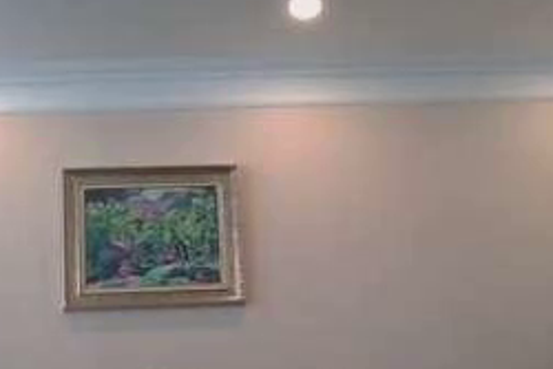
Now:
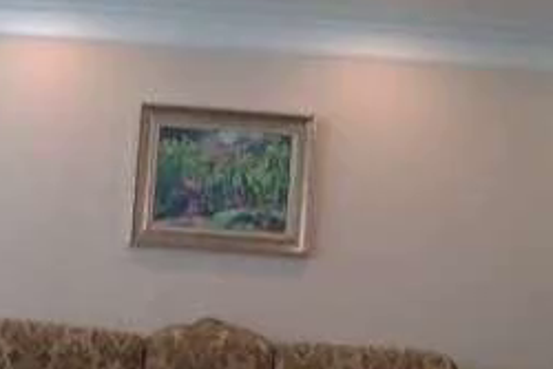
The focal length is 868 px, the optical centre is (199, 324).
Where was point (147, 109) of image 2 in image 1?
[69, 175]
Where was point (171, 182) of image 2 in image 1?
[100, 244]
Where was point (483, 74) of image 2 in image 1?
[395, 109]
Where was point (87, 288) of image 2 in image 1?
[26, 360]
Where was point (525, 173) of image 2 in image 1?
[448, 200]
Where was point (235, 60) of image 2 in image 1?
[152, 119]
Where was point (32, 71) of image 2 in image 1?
out of view
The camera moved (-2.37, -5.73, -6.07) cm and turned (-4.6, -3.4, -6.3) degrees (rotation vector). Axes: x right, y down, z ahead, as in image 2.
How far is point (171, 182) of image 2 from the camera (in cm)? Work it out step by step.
Same point in image 1: (100, 244)
Lens distortion: small
With the camera's turn undone = (100, 244) rotated by (4.6, 3.4, 6.3) degrees = (164, 166)
Disparity in y = 166 - 182 = -16 px
Pixels from centre = 166 - 324 = -158 px
Depth = (focal length * move down - pixels from centre * move ahead) / disparity = (868 * (-5.73) - (-158) * (-6.07)) / (-16) = (-4973.64 - 959.06) / (-16) = -5932.7 / (-16) = 370.8 cm
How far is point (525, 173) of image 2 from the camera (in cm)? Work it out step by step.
Same point in image 1: (448, 200)
Lens distortion: small
With the camera's turn undone = (448, 200) rotated by (4.6, 3.4, 6.3) degrees = (525, 157)
Disparity in y = 157 - 173 = -16 px
Pixels from centre = 157 - 324 = -167 px
Depth = (focal length * move down - pixels from centre * move ahead) / disparity = (868 * (-5.73) - (-167) * (-6.07)) / (-16) = (-4973.64 - 1013.69) / (-16) = -5987.33 / (-16) = 374.2 cm
